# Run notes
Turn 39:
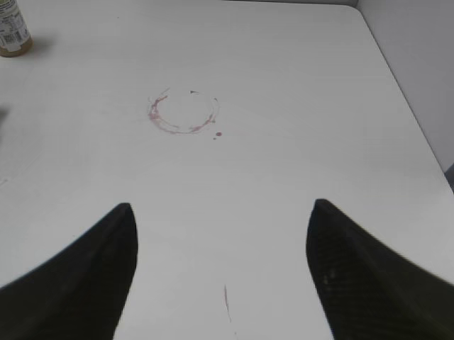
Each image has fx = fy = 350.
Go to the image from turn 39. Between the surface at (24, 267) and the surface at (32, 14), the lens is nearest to the surface at (24, 267).
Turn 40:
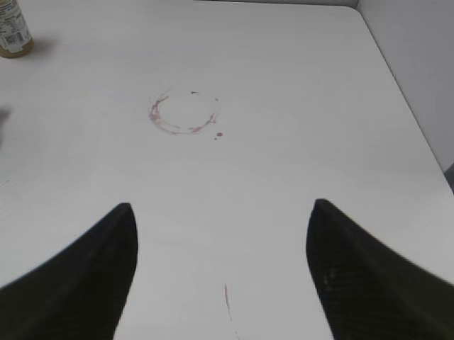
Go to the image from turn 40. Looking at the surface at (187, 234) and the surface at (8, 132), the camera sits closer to the surface at (187, 234).
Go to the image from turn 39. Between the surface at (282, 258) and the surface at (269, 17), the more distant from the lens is the surface at (269, 17).
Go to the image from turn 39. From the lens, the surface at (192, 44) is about 54.4cm away.
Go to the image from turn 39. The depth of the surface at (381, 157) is 42.6cm.
